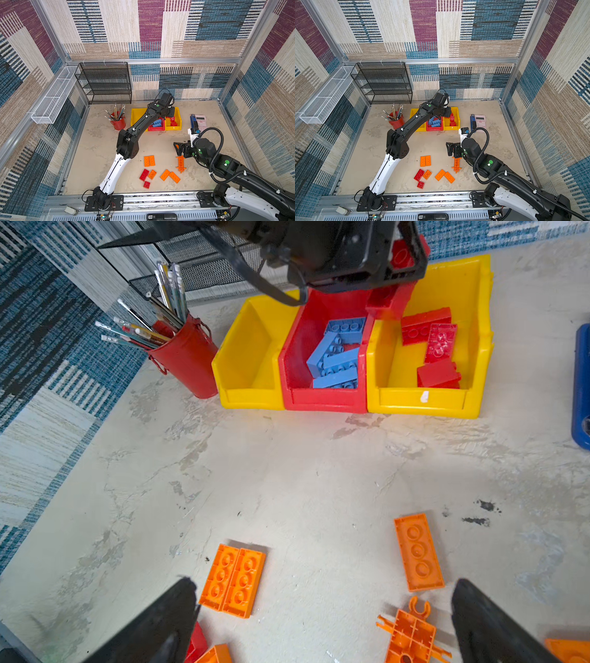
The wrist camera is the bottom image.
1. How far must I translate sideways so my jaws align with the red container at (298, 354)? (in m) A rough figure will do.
left 0.03 metres
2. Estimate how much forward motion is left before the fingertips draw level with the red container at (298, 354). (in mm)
333 millimetres
